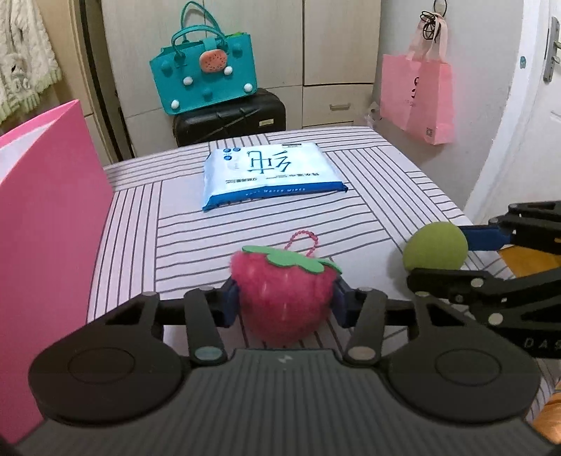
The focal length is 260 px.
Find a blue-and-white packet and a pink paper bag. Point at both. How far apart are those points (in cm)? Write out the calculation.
Blue-and-white packet: at (275, 170), depth ≈ 23.6 cm
Pink paper bag: at (416, 100), depth ≈ 71.5 cm
Gap across the image ≈ 55.3 cm
Depth gap = 71.5 - 23.6 = 47.9 cm
Total distance = √(gap across the image² + depth gap²) = √(55.3² + 47.9²) = 73.2 cm
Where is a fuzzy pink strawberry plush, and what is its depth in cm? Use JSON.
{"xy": [285, 287], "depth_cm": 12.2}
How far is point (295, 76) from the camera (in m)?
0.915
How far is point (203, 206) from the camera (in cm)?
21.7
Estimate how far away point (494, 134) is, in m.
0.508
